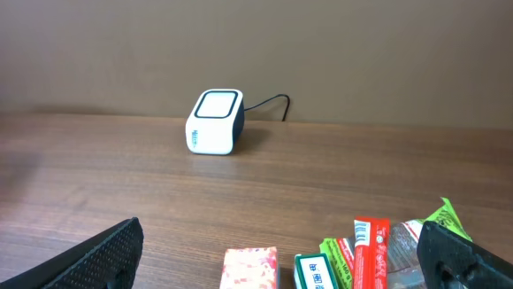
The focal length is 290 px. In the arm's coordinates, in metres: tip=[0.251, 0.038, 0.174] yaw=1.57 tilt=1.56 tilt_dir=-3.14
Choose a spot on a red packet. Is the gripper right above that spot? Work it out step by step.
Red packet: at (370, 227)
Where the gripper would land: below the picture
Offset right in the picture ≈ 0.080 m
Offset up in the picture ≈ 0.138 m
Picture right, in the arm's axes = (cos(yaw), sin(yaw)) = (cos(1.57), sin(1.57)) = (0.001, 1.000)
Picture up, in the arm's axes = (-sin(yaw), cos(yaw)) = (-1.000, 0.001)
Move = offset right * picture right + offset up * picture up = 0.080 * (0.001, 1.000) + 0.138 * (-1.000, 0.001) = (-0.138, 0.080) m
Target = tip + move = (0.251, 0.038) + (-0.138, 0.080) = (0.113, 0.118) m
Length of the move = sqrt((-0.138)^2 + 0.080^2) = 0.160 m
Lined up (within 0.02 m)? 0.160 >= 0.02, so no
